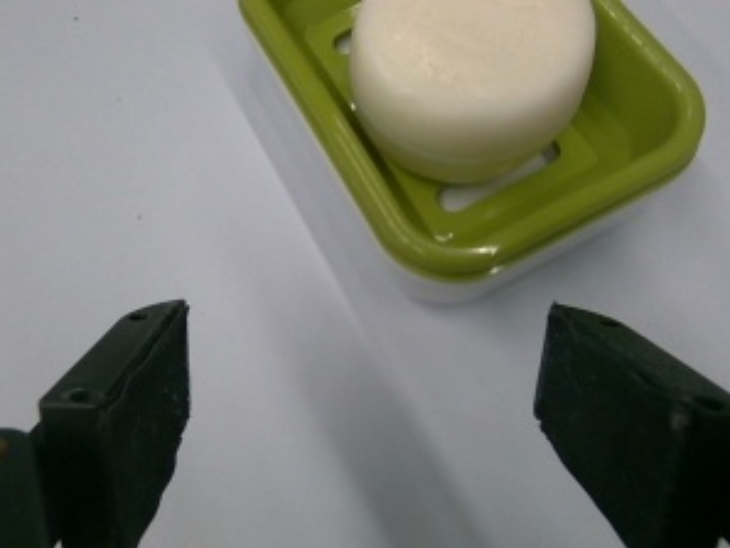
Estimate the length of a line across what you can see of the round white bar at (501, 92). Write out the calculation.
Actual span ≈ 5.9 cm
Opposite edges: (352, 92), (583, 92)
Span in the image = 583 - 352 = 231 px
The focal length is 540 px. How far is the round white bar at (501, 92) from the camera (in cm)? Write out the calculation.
Depth = focal length * actual span / span in the image = 540 * 5.9 / 231 = 13.8 cm
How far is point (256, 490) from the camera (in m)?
0.15
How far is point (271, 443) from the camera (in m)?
0.16
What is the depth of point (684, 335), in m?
0.15
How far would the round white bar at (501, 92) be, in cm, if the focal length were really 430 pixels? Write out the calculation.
Depth = focal length * actual span / span in the image = 430 * 5.9 / 231 = 11.0 cm
